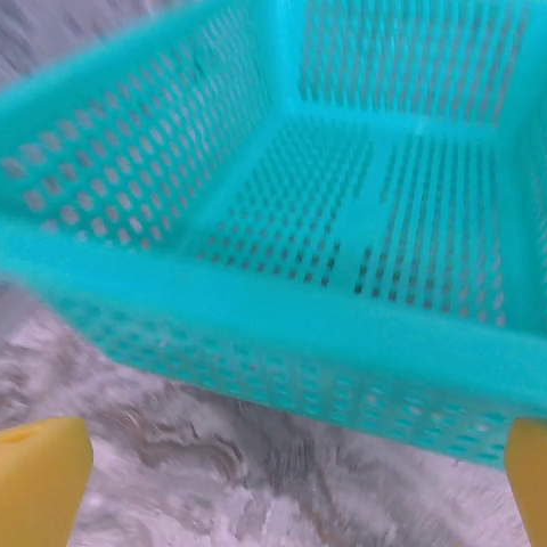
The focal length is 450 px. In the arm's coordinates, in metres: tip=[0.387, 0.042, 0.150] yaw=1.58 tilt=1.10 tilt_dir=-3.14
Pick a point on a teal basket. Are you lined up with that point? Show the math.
Teal basket: at (263, 308)
Going straight down, the gripper lands at: (293, 536)
Error right in the picture ~ -0.007 m
Error up in the picture ~ 0.023 m
Picture right, in the arm's axes = (cos(yaw), sin(yaw)) = (cos(1.58), sin(1.58)) = (-0.009, 1.000)
Picture up, in the arm's axes = (-sin(yaw), cos(yaw)) = (-1.000, -0.009)
Move = error right * picture right + error up * picture up = -0.007 * (-0.009, 1.000) + 0.023 * (-1.000, -0.009) = (-0.023, -0.007) m
Target = tip + move = (0.387, 0.042) + (-0.023, -0.007) = (0.364, 0.035) m
Distance to move = sqrt((-0.023)**2 + (-0.007)**2) = 0.024 m
Lined up (within 0.02 m)? 0.024 >= 0.02, so no
